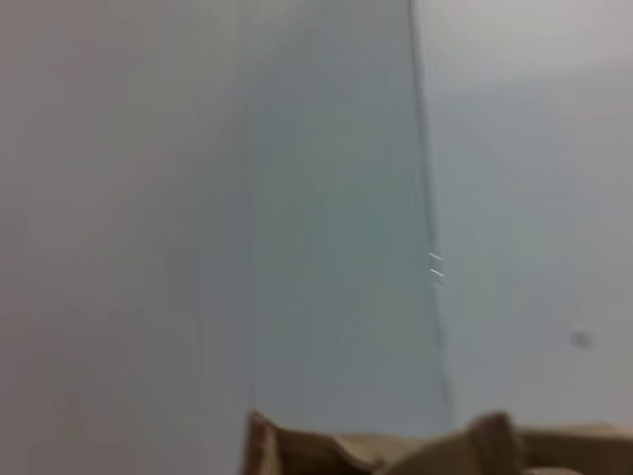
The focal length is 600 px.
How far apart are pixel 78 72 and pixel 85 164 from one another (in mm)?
88

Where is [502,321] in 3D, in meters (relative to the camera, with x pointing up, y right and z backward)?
(-0.142, 0.338, -1.060)

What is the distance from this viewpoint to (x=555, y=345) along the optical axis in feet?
3.306

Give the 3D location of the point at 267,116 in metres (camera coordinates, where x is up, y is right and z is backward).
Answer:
(0.171, -0.058, -0.834)

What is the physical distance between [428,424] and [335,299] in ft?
1.094

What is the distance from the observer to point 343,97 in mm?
1002

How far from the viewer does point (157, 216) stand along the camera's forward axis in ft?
2.042

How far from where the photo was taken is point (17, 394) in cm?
47.1

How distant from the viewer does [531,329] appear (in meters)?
1.032

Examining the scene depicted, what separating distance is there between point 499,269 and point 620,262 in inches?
7.49

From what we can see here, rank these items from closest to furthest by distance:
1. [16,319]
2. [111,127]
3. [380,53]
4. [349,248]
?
[16,319] → [111,127] → [349,248] → [380,53]

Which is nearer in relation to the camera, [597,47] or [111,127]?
[111,127]

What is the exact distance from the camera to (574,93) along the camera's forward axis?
1029 millimetres

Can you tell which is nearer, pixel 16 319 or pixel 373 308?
pixel 16 319

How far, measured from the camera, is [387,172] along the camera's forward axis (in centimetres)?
107.7

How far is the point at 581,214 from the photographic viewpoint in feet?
3.307

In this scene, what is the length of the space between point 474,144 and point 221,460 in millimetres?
749

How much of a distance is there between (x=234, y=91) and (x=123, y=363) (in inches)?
14.94

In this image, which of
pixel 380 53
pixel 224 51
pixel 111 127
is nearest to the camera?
pixel 111 127

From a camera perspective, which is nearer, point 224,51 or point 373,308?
point 224,51

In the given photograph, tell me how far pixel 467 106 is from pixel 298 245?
20.07 inches

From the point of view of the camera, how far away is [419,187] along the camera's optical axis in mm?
1158

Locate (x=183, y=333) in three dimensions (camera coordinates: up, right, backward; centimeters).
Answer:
(-9.7, -13.1, -62.6)
